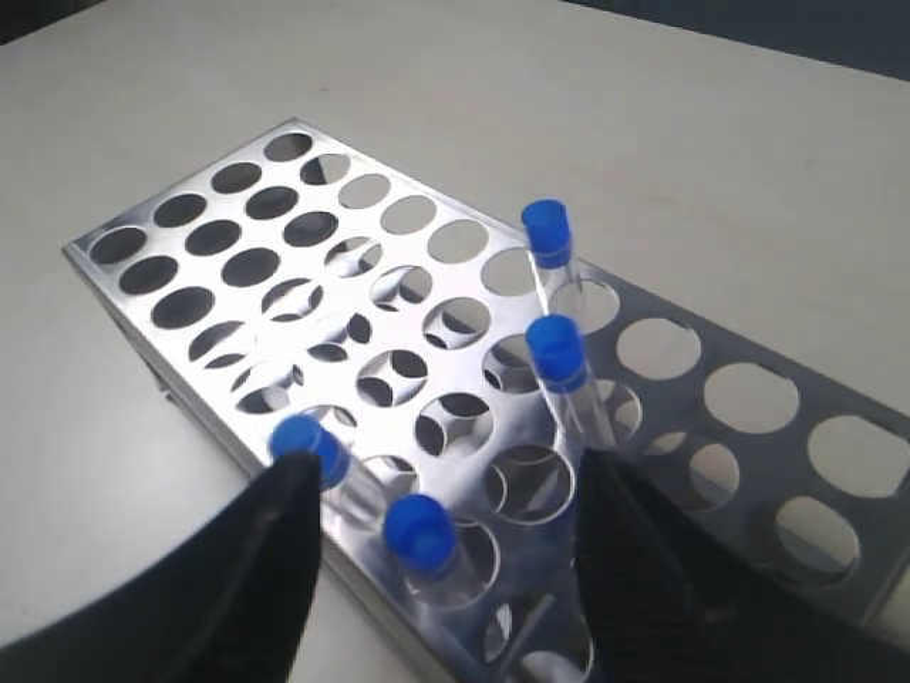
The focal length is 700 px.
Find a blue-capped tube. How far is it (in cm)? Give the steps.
Position in the image: (555, 337)
Edge pixels: (545, 392), (593, 376)
Apparent span = sqrt((593 - 545)^2 + (392 - 376)^2) = 51 px
True span ≈ 1.1 cm
Depth = focal length * true span / apparent span = 700 * 1.1 / 51 = 15.1 cm
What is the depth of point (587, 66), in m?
0.48
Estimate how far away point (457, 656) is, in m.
0.14
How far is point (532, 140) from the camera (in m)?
0.43
